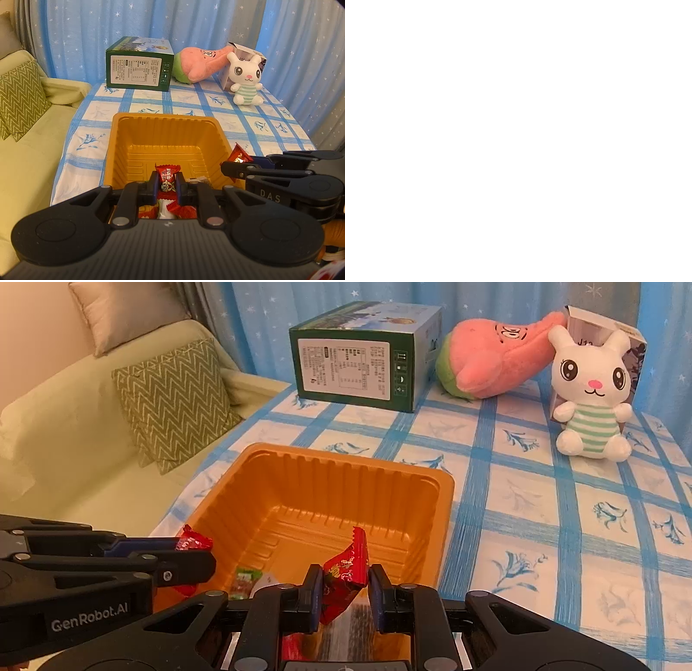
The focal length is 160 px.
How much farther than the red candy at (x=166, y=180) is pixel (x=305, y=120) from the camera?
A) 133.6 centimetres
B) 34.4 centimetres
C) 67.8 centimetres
C) 67.8 centimetres
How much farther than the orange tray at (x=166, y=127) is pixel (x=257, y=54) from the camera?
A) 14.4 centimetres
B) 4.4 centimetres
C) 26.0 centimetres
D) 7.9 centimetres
A) 14.4 centimetres
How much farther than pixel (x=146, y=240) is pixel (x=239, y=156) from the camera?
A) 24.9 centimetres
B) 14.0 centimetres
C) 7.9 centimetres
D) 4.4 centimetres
B) 14.0 centimetres
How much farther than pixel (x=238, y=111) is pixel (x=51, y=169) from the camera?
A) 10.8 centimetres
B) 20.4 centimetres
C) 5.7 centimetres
A) 10.8 centimetres
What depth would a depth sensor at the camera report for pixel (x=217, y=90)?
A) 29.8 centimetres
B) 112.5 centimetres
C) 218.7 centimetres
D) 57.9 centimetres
D) 57.9 centimetres
